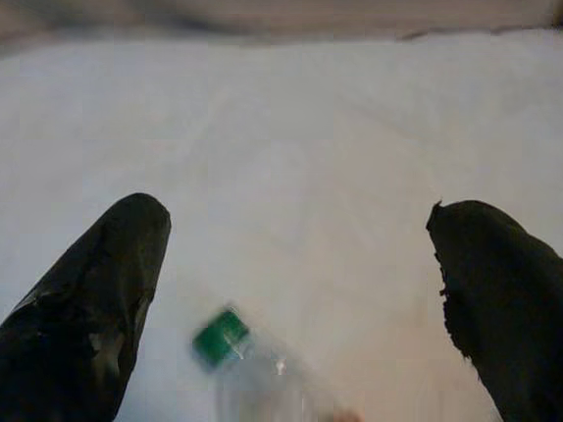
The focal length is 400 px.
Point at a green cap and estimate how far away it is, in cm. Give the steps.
Pixel: (219, 336)
Opposite edges: (201, 355), (240, 321)
Size in pixels = √((240 − 201)² + (355 − 321)²) = 52 px
True size ≈ 3.0 cm
Distance = focal length × true size ÷ size in pixels = 400 × 3.0 ÷ 52 = 23.1 cm
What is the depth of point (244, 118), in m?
0.376
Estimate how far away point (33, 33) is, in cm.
35.3
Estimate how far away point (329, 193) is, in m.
0.356
